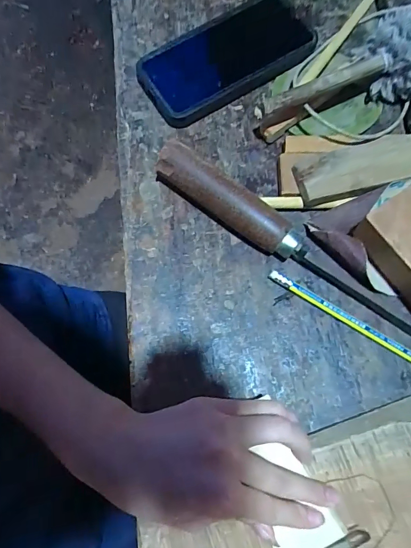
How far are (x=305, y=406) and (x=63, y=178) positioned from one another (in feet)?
3.43

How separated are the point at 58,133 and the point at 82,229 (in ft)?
1.09

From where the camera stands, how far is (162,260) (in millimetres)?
314

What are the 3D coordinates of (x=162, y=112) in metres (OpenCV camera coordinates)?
(-0.041, -0.146, 0.344)

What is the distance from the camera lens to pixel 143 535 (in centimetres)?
23.0

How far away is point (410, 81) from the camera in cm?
34.4

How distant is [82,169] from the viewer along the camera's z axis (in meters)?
1.16

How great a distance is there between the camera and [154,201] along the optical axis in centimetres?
33.1

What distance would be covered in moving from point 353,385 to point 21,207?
1.08 meters

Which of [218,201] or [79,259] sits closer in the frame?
[218,201]

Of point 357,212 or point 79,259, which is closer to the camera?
point 357,212

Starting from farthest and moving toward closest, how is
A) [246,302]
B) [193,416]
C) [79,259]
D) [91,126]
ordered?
[91,126] > [79,259] > [246,302] > [193,416]

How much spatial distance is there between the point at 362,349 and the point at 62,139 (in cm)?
114.6

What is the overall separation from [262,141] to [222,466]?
0.28m

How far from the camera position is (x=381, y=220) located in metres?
0.28

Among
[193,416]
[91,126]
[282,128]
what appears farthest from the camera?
[91,126]

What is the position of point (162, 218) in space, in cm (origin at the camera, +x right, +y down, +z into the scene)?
(-3.9, -4.9, 32.7)

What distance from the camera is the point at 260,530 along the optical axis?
0.707 feet

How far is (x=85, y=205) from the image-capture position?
1.09 m

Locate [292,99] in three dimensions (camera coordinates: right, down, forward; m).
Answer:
(0.070, -0.141, 0.318)

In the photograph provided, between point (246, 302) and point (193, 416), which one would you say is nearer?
point (193, 416)

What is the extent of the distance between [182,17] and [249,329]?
33.1 cm

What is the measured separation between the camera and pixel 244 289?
30.9cm
